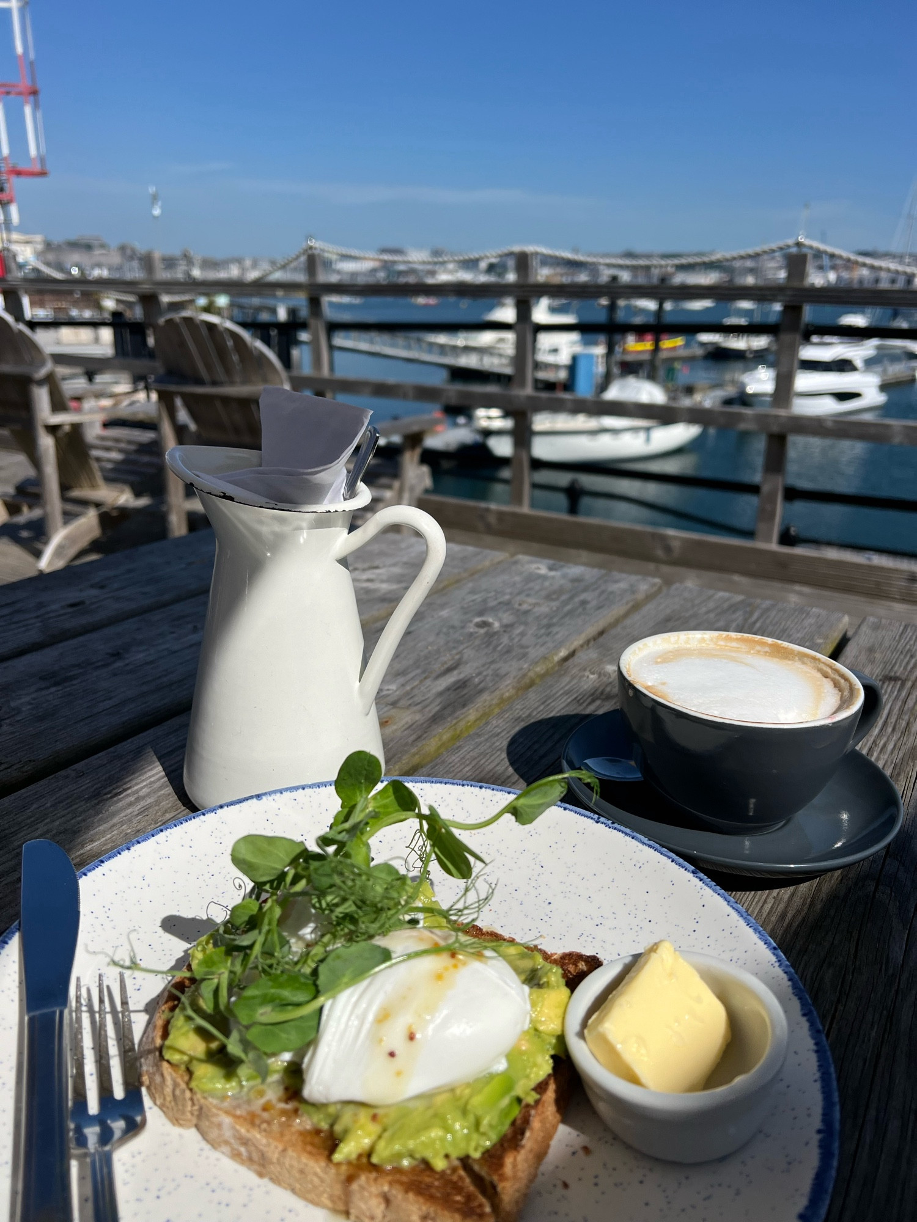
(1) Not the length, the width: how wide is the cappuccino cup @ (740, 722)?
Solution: Probably around 10.2 cm.
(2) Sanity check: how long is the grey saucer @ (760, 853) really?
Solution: Around 14.2 cm, longest side.
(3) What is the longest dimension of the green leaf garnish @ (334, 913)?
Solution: I'd guess 15.5 cm.
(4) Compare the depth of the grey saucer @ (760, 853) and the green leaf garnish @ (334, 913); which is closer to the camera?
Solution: Pretty sure it's the green leaf garnish.
